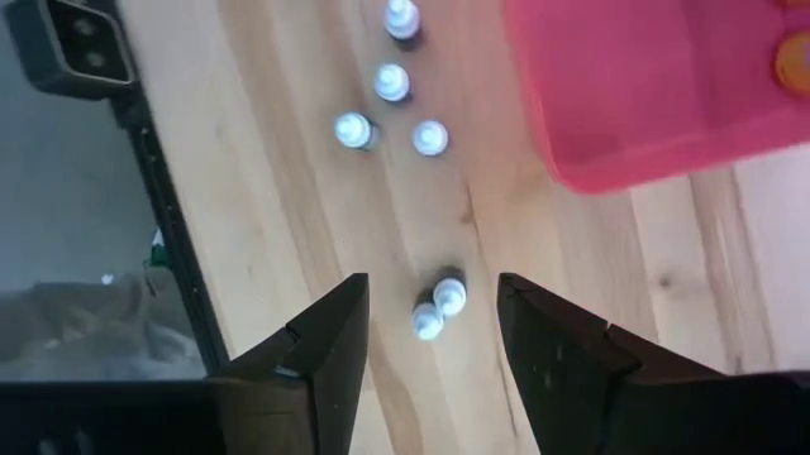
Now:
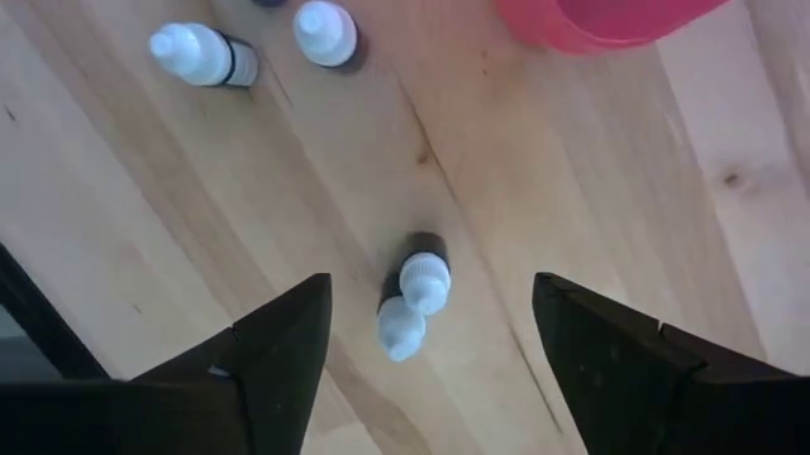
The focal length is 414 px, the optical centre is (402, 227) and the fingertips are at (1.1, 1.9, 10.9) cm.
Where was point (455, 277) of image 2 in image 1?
[468, 301]
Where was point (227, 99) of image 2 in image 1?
[352, 154]
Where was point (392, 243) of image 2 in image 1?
[432, 269]
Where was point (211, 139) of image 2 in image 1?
[335, 175]
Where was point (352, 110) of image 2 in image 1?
[429, 181]
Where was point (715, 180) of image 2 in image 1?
[654, 282]
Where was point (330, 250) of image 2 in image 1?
[390, 263]
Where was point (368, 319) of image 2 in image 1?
[406, 314]
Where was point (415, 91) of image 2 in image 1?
[471, 179]
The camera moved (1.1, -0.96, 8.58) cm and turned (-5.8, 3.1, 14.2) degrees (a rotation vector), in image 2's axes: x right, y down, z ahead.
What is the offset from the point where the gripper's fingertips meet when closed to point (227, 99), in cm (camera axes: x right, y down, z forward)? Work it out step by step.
In image 1: (352, 154)
Lens distortion: small
With the camera's turn undone = (352, 154) rotated by (5.8, -3.1, -14.2) degrees = (306, 127)
Parallax in x = 306 - 227 = 79 px
Pixels from centre = 306 - 402 = -96 px
Depth = (focal length * move right - pixels from centre * move ahead) / parallax = (414 * 1.1 - (-96) * 8.58) / 79 = (455.4 - (-823.68)) / 79 = 1279.08 / 79 = 16.2 cm
Right of the camera = (x - centre x) * depth / focal length = (227 - 402) * 16.2 / 414 = -6.8 cm
Down from the camera = (y - centre y) * depth / focal length = (99 - 227) * 16.2 / 414 = -5.0 cm
From the fingertips = (right, down, depth) - fingertips = (-6.8, -5.0, 16.2) - (1.1, 1.9, 10.9) = (-7.9, -6.9, 5.3) cm
Is that point where the fingertips would close? no
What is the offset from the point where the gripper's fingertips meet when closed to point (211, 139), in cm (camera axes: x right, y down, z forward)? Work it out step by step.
In image 1: (335, 175)
Lens distortion: small
With the camera's turn undone = (335, 175) rotated by (5.8, -3.1, -14.2) degrees = (294, 153)
Parallax in x = 294 - 211 = 83 px
Pixels from centre = 294 - 402 = -108 px
Depth = (focal length * move right - pixels from centre * move ahead) / parallax = (414 * 1.1 - (-108) * 8.58) / 83 = (455.4 - (-926.64)) / 83 = 1382.04 / 83 = 16.7 cm
Right of the camera = (x - centre x) * depth / focal length = (211 - 402) * 16.7 / 414 = -7.7 cm
Down from the camera = (y - centre y) * depth / focal length = (139 - 227) * 16.7 / 414 = -3.5 cm
From the fingertips = (right, down, depth) - fingertips = (-7.7, -3.5, 16.7) - (1.1, 1.9, 10.9) = (-8.8, -5.4, 5.8) cm
Is that point where the fingertips would close? no
